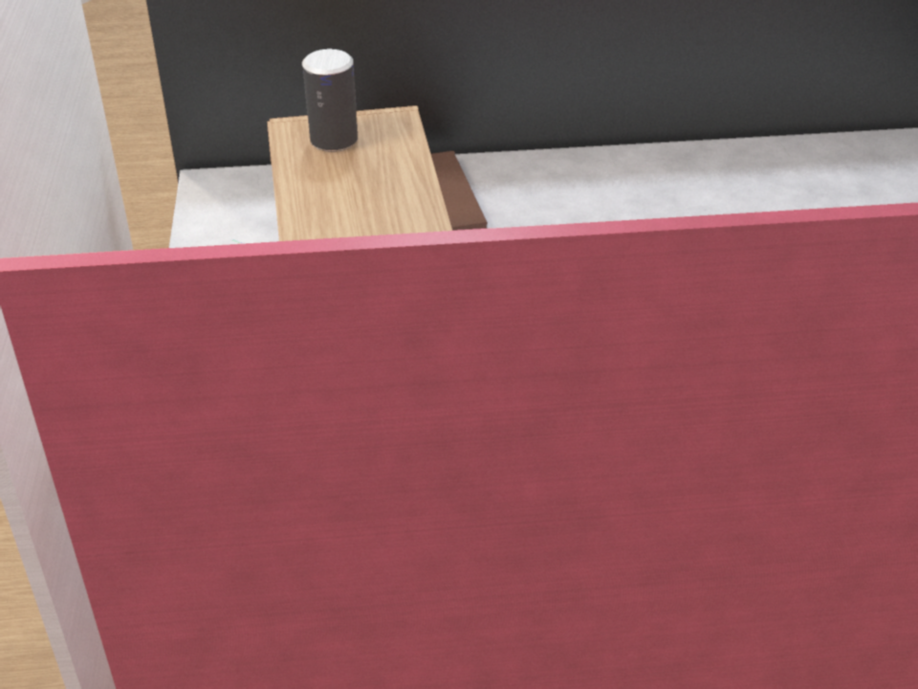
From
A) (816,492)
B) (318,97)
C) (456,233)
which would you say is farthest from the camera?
(318,97)

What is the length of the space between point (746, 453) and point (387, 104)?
1100mm

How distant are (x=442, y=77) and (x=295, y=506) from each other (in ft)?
3.507

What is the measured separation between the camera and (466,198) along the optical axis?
2095 mm

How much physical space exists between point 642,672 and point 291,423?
0.601 metres

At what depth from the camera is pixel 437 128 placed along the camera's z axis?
2.235m

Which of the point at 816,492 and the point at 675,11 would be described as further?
the point at 675,11

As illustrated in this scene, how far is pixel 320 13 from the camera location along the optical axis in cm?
207.9

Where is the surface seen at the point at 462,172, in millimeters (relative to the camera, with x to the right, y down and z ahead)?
(6, -294, 2158)

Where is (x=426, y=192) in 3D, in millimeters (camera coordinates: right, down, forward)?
(-42, -195, 1622)

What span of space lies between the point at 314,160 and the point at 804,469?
758 millimetres

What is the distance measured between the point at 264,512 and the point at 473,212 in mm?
867

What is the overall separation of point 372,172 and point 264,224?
0.477m

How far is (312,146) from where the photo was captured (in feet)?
5.623

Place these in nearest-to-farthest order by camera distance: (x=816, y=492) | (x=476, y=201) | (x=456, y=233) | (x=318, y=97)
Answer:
(x=456, y=233)
(x=816, y=492)
(x=318, y=97)
(x=476, y=201)

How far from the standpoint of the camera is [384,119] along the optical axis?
69.73 inches

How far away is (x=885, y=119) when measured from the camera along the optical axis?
2.310 metres

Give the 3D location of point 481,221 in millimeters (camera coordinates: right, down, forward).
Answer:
(36, -199, 2041)

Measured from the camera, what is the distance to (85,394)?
3.933 feet

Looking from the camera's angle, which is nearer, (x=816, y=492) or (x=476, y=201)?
(x=816, y=492)

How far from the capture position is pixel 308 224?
1568mm

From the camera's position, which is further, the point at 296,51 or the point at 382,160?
the point at 296,51

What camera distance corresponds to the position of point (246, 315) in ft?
3.798
